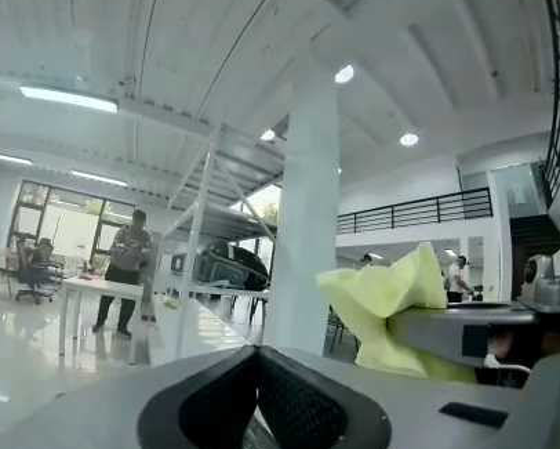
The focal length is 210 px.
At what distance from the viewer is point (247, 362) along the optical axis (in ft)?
0.281

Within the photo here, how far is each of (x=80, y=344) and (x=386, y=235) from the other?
25.312 ft

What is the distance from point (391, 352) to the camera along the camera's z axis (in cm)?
12.1

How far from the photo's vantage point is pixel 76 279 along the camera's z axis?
1485mm

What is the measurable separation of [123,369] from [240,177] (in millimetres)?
2101

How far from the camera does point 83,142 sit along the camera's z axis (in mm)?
2669

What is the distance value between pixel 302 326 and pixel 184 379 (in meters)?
0.985

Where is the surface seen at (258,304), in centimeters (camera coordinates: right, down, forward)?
(-41.1, 161.8, 398.2)

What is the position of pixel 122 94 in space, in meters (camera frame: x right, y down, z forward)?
(-1.797, -1.600, 1.850)

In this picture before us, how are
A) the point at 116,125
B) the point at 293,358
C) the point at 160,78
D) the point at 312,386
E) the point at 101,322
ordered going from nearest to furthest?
the point at 312,386 → the point at 293,358 → the point at 160,78 → the point at 101,322 → the point at 116,125

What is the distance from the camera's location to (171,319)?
5.014 feet

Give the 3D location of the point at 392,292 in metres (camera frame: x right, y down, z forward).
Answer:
(0.076, 0.044, 0.129)

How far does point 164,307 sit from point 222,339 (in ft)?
2.996

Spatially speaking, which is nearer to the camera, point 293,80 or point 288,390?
point 288,390

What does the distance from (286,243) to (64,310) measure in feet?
7.268

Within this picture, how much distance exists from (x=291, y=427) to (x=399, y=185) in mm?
7413

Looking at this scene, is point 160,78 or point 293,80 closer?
point 293,80

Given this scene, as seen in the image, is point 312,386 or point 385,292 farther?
point 385,292

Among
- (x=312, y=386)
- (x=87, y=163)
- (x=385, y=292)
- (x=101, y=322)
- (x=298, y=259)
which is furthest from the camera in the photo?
(x=87, y=163)

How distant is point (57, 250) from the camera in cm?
320.7

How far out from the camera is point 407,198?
19.883ft

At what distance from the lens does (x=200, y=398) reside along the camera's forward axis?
5.5 cm

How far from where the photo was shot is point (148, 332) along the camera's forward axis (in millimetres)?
2212
